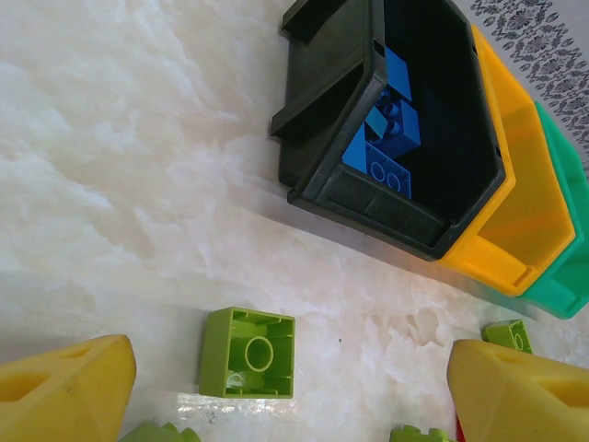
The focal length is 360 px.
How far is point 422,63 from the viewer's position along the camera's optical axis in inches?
11.11

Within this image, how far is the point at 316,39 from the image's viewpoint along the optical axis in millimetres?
223

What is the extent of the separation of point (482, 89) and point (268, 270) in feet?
0.61

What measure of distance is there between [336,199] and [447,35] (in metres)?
0.18

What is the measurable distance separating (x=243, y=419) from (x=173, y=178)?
10.9cm

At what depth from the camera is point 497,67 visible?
11.32 inches

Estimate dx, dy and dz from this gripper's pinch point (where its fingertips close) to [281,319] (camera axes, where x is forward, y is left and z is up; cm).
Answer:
(5.7, 0.4, -0.5)

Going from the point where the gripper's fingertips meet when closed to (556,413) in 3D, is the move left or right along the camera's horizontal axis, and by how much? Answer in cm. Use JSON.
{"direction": "right", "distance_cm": 4.3}

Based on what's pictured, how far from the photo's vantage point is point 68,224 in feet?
0.43

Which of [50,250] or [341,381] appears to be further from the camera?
[341,381]

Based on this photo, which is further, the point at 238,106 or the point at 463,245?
the point at 463,245

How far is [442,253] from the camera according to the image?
0.23 m

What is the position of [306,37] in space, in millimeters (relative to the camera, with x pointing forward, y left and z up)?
(235, -12, 122)

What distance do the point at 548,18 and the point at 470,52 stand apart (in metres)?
0.37

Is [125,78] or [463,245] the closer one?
[125,78]

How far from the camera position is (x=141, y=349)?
0.13 meters

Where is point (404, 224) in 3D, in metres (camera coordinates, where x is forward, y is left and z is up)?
(0.207, -0.067, 0.000)

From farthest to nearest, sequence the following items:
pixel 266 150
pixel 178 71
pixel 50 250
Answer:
pixel 266 150 → pixel 178 71 → pixel 50 250

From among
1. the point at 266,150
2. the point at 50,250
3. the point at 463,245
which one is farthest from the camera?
the point at 463,245

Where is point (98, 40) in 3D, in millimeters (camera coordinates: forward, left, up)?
(161, 85, 83)

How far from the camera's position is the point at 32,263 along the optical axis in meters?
0.12

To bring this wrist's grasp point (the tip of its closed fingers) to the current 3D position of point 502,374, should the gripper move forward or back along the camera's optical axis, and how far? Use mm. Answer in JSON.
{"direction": "back", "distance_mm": 22}

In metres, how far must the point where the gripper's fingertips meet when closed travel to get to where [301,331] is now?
0.09

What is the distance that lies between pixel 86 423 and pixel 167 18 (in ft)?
0.62

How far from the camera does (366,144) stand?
8.78 inches

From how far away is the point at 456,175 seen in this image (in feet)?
0.76
